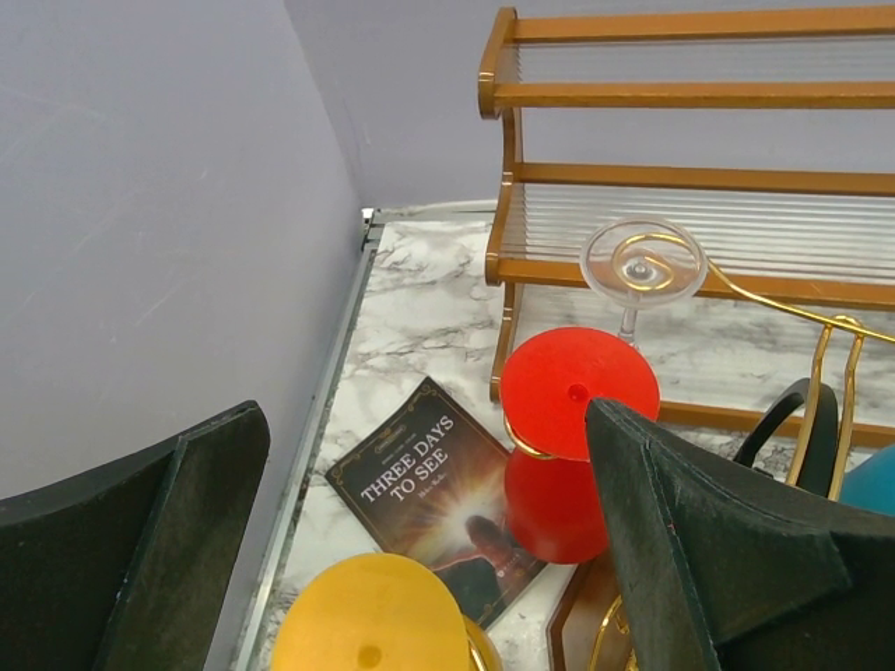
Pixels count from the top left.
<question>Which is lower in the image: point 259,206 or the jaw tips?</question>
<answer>the jaw tips</answer>
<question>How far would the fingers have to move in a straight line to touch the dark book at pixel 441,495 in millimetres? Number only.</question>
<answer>380</answer>
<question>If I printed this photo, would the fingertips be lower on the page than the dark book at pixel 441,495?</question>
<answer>no</answer>
